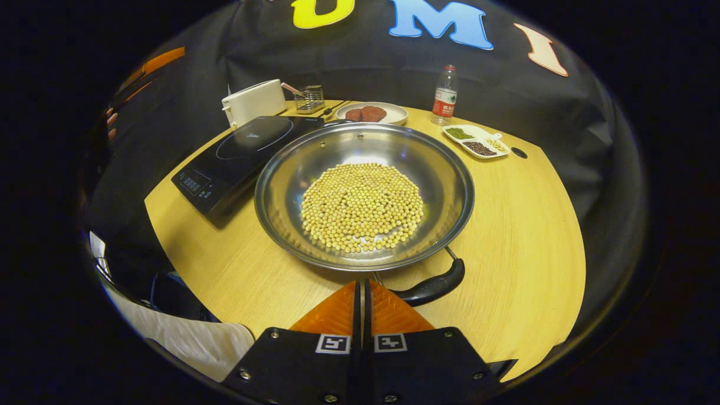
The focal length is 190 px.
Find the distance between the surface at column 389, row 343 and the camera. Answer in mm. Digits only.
59

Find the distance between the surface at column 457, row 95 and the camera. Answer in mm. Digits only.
473

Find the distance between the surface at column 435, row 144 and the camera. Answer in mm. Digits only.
251

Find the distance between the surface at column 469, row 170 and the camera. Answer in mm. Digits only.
330

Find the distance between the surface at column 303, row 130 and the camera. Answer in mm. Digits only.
361

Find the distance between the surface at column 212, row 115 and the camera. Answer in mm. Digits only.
763

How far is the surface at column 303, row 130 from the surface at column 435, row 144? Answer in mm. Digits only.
266

